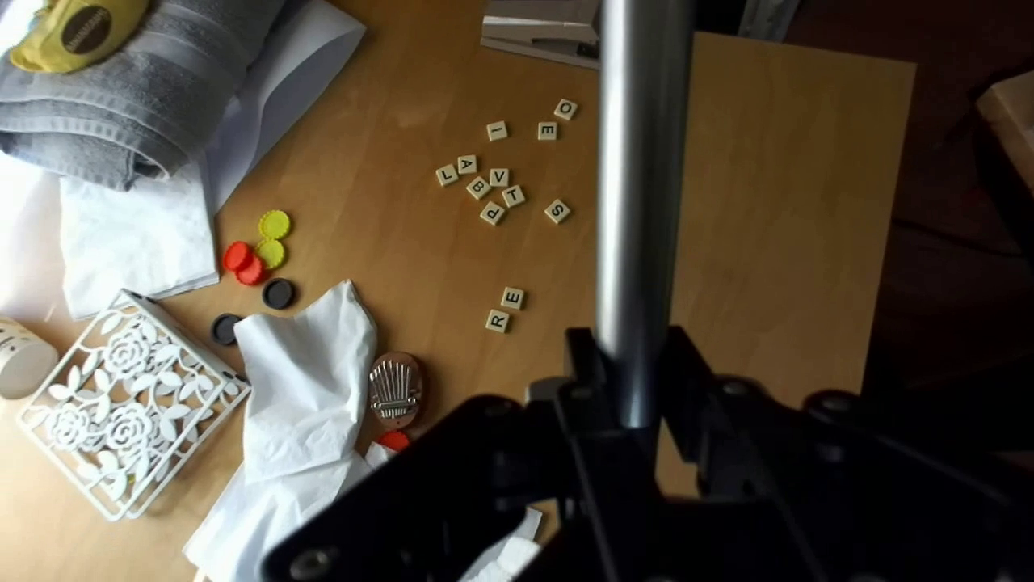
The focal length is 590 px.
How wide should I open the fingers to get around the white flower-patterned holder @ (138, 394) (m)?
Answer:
0.163 m
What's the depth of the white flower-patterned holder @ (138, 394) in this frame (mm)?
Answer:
546 mm
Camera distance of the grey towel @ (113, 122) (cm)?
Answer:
54.8 cm
